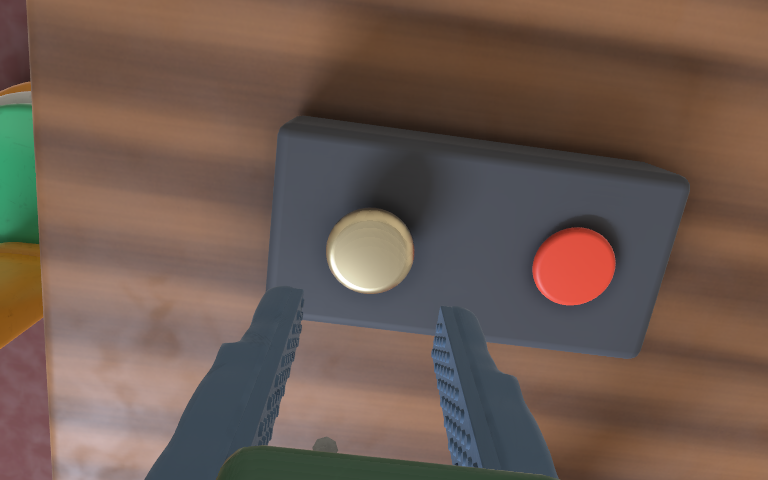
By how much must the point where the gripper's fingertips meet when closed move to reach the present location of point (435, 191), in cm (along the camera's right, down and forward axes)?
(2.6, -4.6, 6.7)

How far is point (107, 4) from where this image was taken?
253mm

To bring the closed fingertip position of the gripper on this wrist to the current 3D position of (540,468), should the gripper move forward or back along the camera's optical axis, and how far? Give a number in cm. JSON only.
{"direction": "back", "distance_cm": 6.8}

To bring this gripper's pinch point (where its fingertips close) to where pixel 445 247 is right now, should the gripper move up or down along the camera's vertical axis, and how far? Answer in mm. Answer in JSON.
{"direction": "up", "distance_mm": 22}

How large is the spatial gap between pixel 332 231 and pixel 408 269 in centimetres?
3.4

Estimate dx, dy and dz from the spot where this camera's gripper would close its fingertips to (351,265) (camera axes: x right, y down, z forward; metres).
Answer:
(-0.009, -0.015, 0.054)

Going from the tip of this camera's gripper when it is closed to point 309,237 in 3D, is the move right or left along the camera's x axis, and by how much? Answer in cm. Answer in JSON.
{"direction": "left", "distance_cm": 2.8}

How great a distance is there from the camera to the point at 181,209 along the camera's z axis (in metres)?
0.282

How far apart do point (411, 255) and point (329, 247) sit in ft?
0.108

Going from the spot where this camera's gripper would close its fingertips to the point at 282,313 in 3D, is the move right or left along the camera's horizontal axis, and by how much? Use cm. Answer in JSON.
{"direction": "left", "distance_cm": 2.2}

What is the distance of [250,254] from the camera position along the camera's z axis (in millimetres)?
290

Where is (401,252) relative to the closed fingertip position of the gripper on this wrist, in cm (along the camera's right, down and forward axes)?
(1.1, -2.0, 5.2)

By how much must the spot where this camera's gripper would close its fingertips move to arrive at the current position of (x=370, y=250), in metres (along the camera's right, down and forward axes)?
(-0.001, -0.021, 0.052)

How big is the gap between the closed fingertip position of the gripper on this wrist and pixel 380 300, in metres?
0.083

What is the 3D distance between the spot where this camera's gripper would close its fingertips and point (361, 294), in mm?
82

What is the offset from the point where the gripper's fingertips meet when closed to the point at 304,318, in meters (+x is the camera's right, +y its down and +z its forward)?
(-0.032, 0.011, 0.086)

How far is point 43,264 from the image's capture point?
292 mm

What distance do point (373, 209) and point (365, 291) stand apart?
34 mm

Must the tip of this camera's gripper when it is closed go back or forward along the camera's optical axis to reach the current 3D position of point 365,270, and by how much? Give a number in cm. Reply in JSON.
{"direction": "forward", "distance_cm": 5.5}

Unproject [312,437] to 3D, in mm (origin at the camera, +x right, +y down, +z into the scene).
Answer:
(-42, 117, 324)
